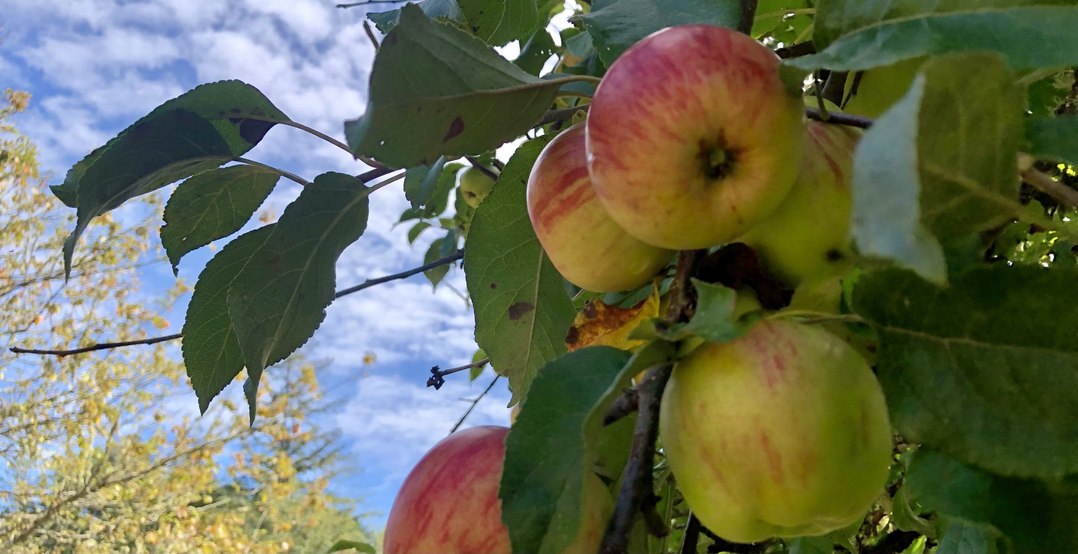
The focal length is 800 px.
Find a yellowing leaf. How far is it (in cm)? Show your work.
Location: (610, 323)
Endpoints: (565, 339), (657, 308)
Span in the image = sqrt((657 - 565)^2 + (339 - 308)^2) = 97 px
True span: about 3.3 cm
Distance = focal length * true span / span in the image = 800 * 3.3 / 97 = 27.2 cm
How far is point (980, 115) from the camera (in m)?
0.176
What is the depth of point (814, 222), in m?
0.221
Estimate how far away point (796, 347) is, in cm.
19.9
